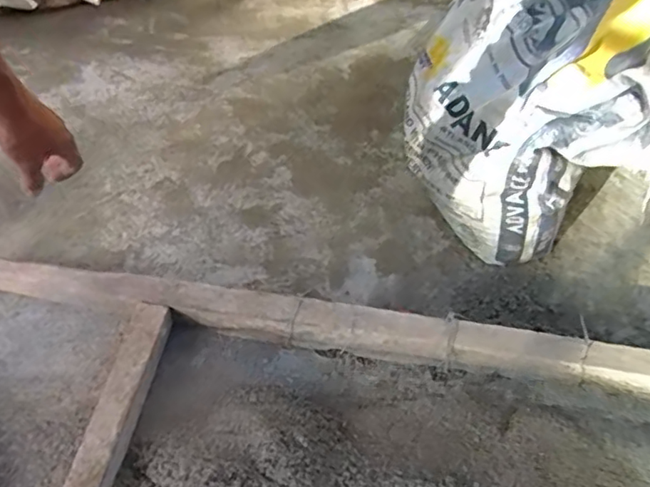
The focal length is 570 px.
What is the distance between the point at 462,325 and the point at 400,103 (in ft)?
1.707

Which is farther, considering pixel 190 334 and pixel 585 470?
pixel 190 334

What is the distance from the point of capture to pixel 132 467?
0.673 metres

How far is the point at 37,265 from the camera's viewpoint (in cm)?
79.6

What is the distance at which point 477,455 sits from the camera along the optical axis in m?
0.649

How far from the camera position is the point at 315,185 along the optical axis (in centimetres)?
99.3

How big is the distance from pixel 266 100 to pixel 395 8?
407 mm

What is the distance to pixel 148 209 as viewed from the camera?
3.053ft

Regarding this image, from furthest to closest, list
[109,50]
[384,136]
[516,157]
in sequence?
[109,50]
[384,136]
[516,157]

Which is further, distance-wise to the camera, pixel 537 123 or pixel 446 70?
pixel 446 70

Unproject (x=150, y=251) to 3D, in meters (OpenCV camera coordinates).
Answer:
(-0.274, 0.013, 0.889)

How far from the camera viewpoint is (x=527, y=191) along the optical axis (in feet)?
2.598

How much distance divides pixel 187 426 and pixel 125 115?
61.7 centimetres

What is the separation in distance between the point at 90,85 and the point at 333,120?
47.3cm

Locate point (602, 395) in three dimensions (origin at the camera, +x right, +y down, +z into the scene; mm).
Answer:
(358, 196, 722)

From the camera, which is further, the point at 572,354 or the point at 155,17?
the point at 155,17

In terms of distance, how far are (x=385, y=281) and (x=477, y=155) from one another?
0.773 feet

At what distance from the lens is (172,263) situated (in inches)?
34.37

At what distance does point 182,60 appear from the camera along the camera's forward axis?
1.154 metres

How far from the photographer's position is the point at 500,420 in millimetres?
671

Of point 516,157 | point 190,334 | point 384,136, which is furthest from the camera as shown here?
point 384,136

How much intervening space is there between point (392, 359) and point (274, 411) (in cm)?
17.6

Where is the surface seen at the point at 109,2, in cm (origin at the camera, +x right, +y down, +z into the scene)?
(-45.3, -50.4, 121.5)
